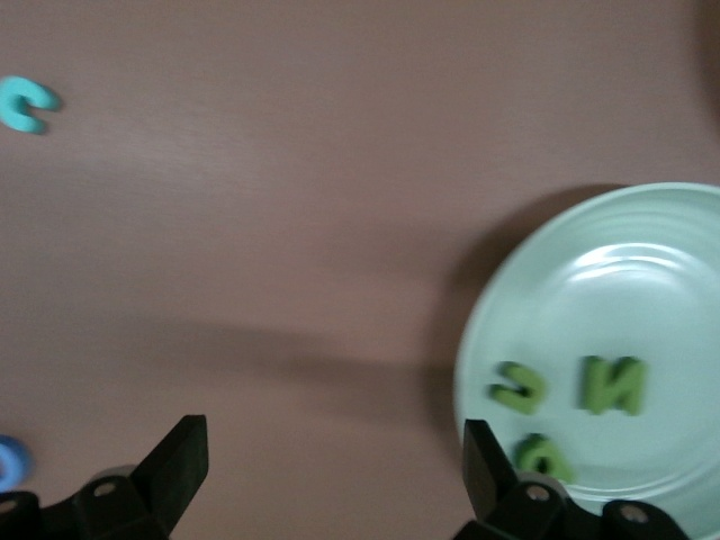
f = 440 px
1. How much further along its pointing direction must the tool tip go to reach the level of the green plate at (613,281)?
About 0.073 m.
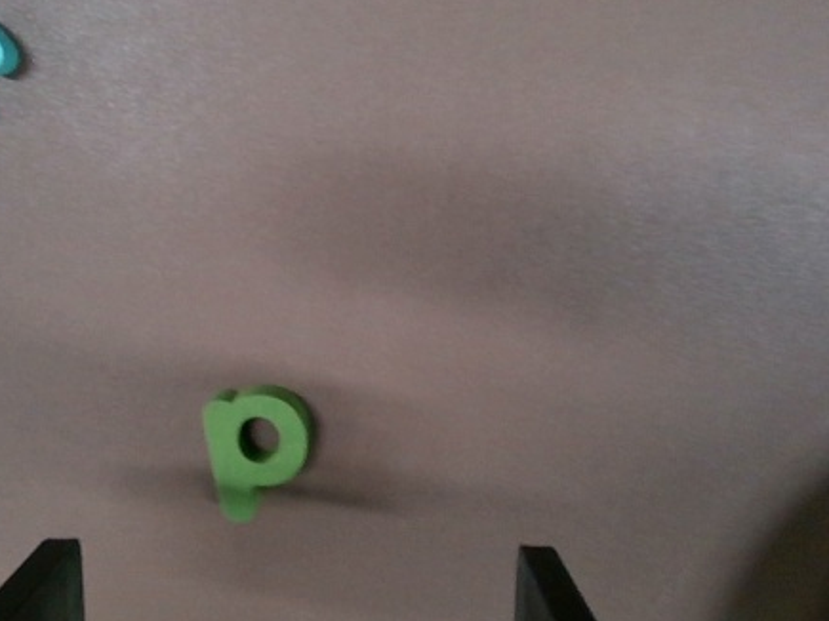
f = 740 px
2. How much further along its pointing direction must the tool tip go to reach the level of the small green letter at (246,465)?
About 0.019 m.
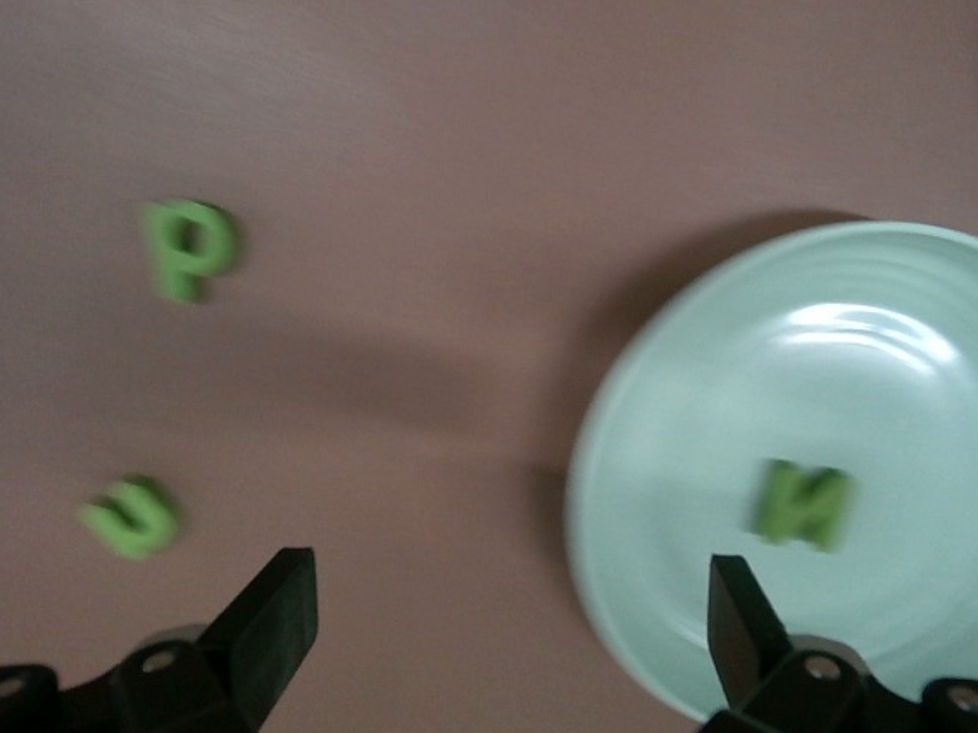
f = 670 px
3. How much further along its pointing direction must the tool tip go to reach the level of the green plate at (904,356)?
About 0.085 m.
